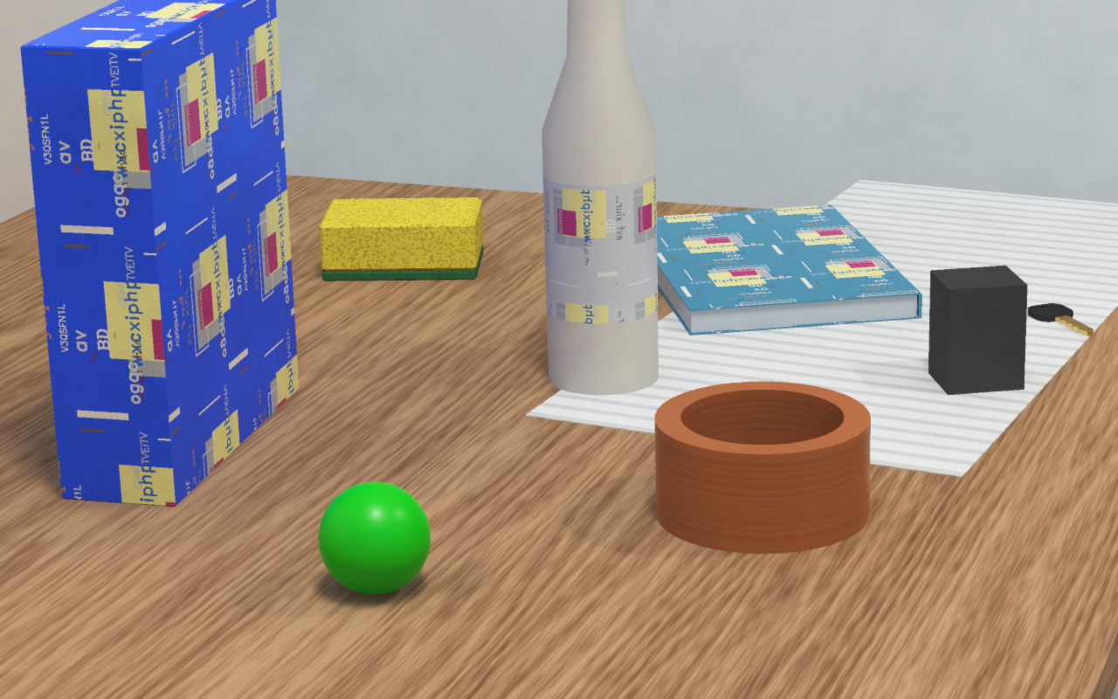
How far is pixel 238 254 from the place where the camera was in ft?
4.295

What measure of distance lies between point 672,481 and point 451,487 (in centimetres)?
12.7

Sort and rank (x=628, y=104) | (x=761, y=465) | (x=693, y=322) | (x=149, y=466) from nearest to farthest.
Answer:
(x=761, y=465), (x=149, y=466), (x=628, y=104), (x=693, y=322)

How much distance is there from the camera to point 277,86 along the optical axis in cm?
135.1

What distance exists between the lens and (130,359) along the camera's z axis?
4.029ft

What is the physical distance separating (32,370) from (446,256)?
274 millimetres

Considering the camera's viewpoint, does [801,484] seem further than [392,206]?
No

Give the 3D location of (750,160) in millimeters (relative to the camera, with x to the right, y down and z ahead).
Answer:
(147, -145, 1991)

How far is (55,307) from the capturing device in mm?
1229

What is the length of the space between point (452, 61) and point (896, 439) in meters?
0.833

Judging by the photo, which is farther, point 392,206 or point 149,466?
point 392,206

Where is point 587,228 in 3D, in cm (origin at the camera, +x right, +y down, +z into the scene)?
(1.5, -6.3, 135.7)

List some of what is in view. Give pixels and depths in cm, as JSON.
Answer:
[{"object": "book", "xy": [776, 272], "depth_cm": 154.0}]

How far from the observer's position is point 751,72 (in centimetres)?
197.0

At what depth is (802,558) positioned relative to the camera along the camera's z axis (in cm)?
116.9

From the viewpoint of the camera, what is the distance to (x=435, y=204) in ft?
5.339

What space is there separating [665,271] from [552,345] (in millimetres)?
172

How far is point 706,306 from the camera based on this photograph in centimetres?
147.9
